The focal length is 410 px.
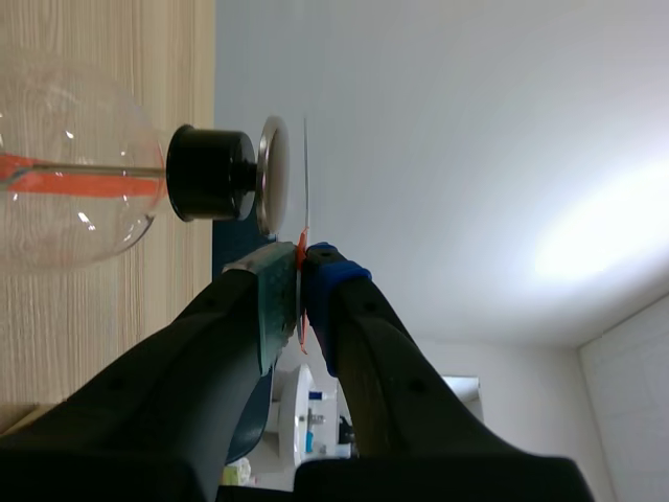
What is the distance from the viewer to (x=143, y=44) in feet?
1.155

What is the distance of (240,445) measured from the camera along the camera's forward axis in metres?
0.618

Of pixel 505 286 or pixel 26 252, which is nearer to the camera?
pixel 26 252

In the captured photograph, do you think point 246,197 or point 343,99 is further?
point 343,99

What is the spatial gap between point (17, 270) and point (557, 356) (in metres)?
3.005

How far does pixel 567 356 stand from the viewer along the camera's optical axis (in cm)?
266.1

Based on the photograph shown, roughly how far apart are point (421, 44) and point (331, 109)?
293mm

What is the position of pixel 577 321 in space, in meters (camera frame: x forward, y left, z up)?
(2.340, -1.368, -0.422)

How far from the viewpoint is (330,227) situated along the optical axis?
1.627 m

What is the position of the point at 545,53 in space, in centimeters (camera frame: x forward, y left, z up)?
(98.1, -49.6, 47.3)

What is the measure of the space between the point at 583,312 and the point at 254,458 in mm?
1982

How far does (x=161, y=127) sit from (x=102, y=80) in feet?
0.319

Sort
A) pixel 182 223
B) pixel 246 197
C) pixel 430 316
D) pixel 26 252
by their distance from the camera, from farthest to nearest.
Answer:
pixel 430 316
pixel 182 223
pixel 26 252
pixel 246 197

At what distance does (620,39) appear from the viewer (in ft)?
3.092

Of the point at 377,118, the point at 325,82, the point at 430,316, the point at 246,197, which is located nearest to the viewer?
the point at 246,197

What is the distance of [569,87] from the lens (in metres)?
1.058

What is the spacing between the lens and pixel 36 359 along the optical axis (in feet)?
0.785

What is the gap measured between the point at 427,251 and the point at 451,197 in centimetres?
36.7

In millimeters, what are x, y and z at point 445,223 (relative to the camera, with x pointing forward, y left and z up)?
(1589, -408, 98)

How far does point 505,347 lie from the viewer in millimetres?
2697

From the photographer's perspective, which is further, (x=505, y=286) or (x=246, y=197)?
(x=505, y=286)

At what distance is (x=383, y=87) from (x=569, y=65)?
1.520 feet

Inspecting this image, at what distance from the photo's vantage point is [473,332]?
252.7cm
